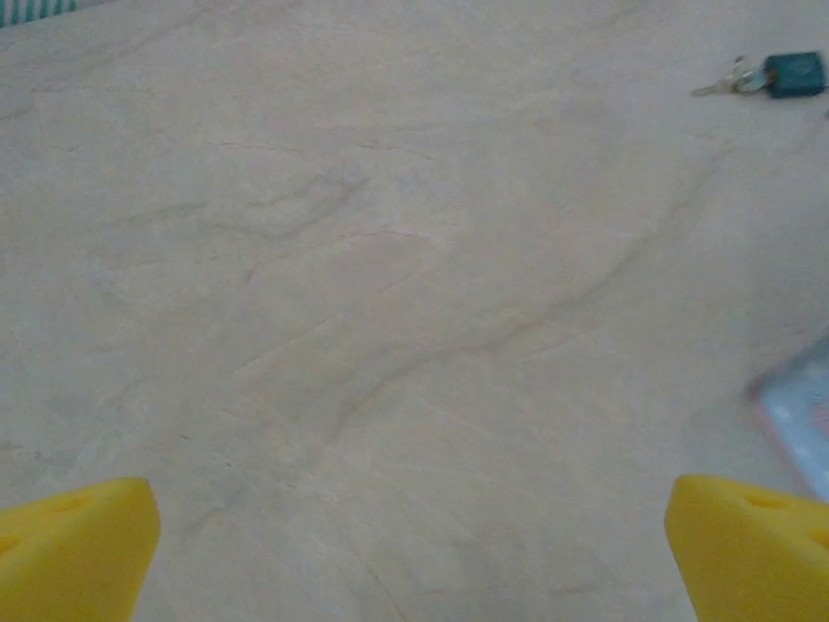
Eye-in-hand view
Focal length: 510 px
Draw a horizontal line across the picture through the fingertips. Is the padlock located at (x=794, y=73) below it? No.
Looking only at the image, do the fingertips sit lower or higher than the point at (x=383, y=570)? Higher.
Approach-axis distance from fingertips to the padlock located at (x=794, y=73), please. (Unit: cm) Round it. 23 cm.
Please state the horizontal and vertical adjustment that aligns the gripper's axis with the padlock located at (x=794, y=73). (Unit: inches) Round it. Right 8 in; up 3 in.
